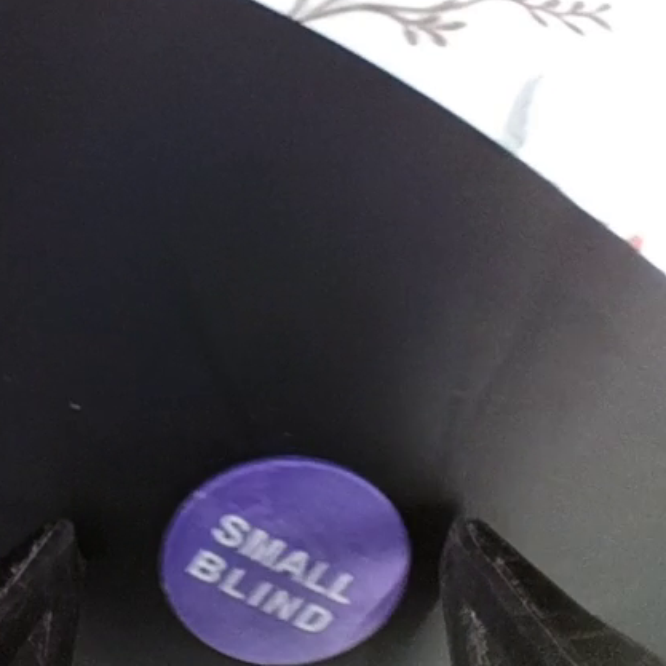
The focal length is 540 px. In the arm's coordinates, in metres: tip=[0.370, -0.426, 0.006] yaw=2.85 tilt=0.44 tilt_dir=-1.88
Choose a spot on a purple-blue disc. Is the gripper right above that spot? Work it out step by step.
Purple-blue disc: pixel (286, 553)
Where the gripper would land: (260, 551)
Error right in the image ~ 0.005 m
Error up in the image ~ 0.001 m
Image right, in the arm's axes = (cos(yaw), sin(yaw)) = (cos(2.85), sin(2.85)) = (-0.958, 0.287)
Image up, in the arm's axes = (-sin(yaw), cos(yaw)) = (-0.287, -0.958)
Move = error right * image right + error up * image up = 0.005 * (-0.958, 0.287) + 0.001 * (-0.287, -0.958) = (-0.005, 0.000) m
New position = tip + move = (0.370, -0.426) + (-0.005, 0.000) = (0.365, -0.426) m
Distance to move = sqrt((-0.005)**2 + 0.000**2) = 0.005 m
Lined up (within 0.02 m)? 0.005 < 0.02, so yes
